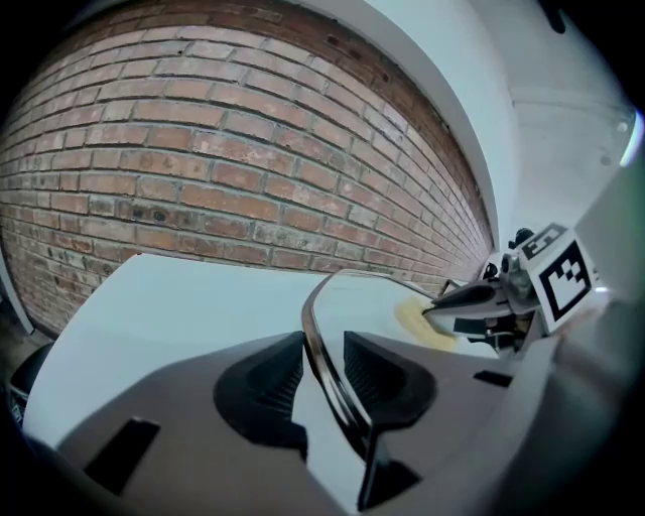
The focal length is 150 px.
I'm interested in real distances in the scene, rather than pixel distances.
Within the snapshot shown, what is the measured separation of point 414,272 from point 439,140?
0.651 m

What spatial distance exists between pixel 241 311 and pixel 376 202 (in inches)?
18.58

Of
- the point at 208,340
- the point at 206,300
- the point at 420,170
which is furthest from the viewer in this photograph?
the point at 420,170

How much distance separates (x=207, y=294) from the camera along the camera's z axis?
0.178 meters

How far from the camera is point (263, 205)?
1.113ft

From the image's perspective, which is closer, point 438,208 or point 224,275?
point 224,275

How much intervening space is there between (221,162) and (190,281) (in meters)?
0.255

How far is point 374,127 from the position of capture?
351 millimetres

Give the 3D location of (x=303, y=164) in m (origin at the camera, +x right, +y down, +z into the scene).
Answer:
(-0.043, -0.226, 0.335)

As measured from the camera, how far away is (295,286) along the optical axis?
0.277m

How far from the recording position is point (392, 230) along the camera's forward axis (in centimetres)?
54.4

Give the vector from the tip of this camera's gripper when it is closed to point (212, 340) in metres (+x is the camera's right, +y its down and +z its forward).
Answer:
(-0.123, 0.033, 0.018)

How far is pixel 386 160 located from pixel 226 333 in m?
0.567

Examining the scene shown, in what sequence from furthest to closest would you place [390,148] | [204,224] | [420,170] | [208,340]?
1. [420,170]
2. [390,148]
3. [204,224]
4. [208,340]

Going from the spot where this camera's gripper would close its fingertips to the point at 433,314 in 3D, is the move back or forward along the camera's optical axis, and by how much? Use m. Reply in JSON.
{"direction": "forward", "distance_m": 0.041}

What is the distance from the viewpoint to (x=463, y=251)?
39.28 inches

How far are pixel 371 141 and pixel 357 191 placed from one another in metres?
0.159

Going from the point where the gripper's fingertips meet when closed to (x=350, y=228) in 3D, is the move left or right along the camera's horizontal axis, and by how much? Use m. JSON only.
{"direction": "right", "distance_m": 0.081}

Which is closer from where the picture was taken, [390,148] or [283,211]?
[283,211]

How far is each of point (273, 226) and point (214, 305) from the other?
0.812ft

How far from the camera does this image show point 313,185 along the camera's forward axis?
1.203ft

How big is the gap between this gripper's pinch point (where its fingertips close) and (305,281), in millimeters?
197

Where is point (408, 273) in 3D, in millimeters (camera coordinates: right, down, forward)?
(448, 82, 722)

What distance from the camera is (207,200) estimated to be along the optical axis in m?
0.282

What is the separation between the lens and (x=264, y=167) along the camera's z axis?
0.305 metres

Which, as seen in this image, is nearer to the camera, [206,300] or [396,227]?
[206,300]

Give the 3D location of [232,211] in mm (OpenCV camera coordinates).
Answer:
(-207, -108, 315)
